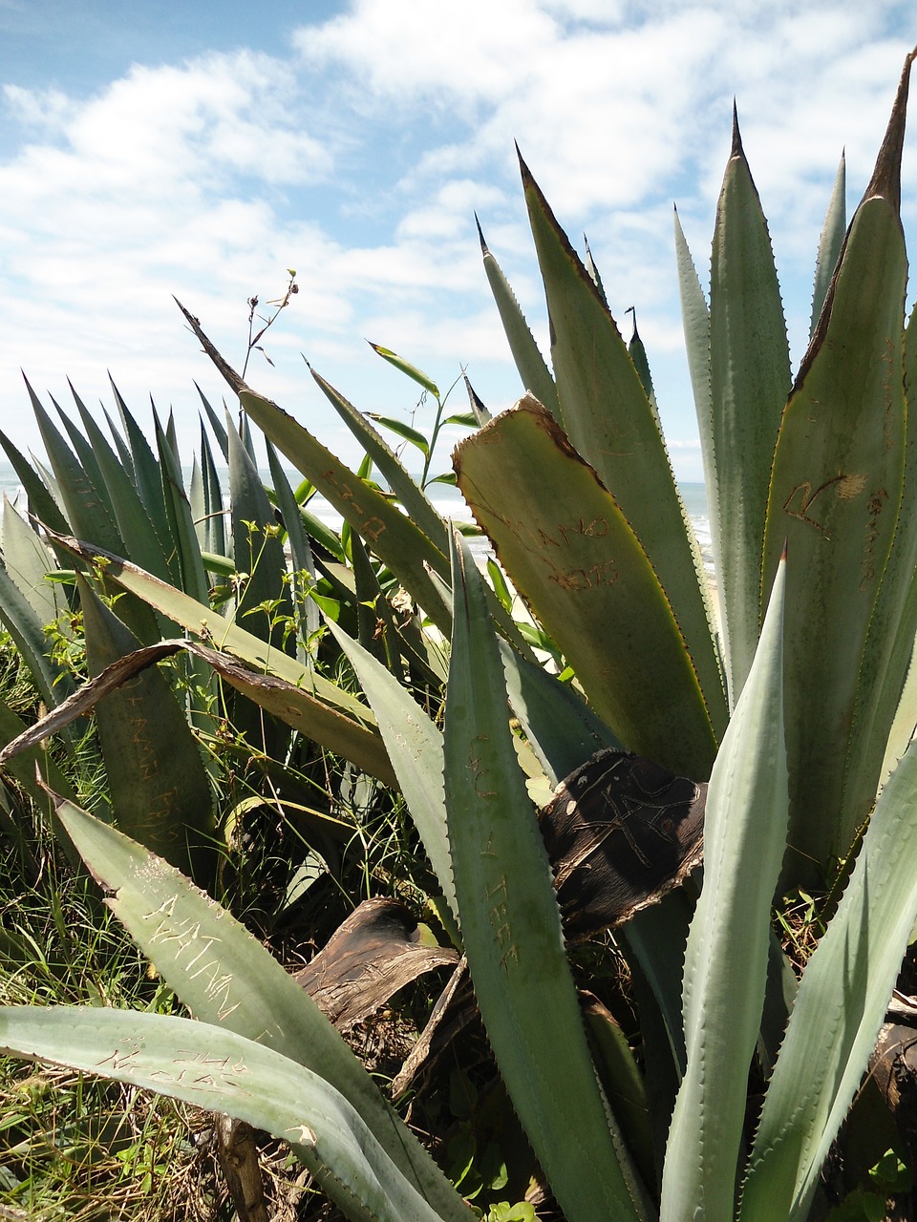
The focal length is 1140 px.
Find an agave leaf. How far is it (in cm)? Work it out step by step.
Position in the image: (745, 400)
Edges: (735, 116), (735, 698)
Apparent size = 698 - 116 = 582 px
Real size ≈ 85.0 cm
Depth = focal length * real size / apparent size = 1140 * 85.0 / 582 = 166.5 cm
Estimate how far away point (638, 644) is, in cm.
156.3
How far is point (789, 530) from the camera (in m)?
1.509
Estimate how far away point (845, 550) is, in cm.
150.4
